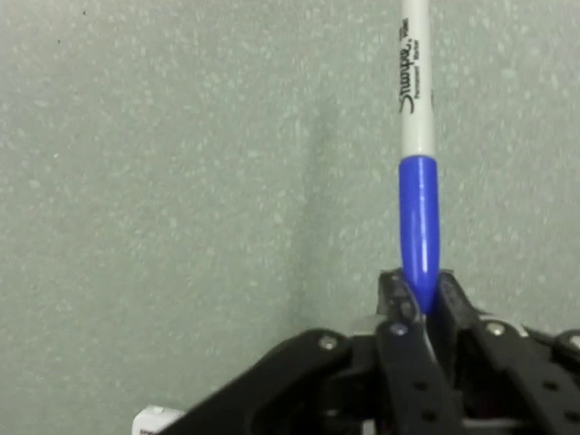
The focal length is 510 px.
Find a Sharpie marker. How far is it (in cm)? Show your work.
Location: (419, 201)
Endpoints: (401, 154), (434, 153)
Size in the image = √((434 - 401)² + (154 - 153)²) = 33 px
Physical size ≈ 1.1 cm
Distance from the camera = focal length · physical size / size in the image = 510 · 1.1 / 33 = 17.0 cm
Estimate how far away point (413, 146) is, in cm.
16.9
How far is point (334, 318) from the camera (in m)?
0.352
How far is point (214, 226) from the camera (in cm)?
34.9
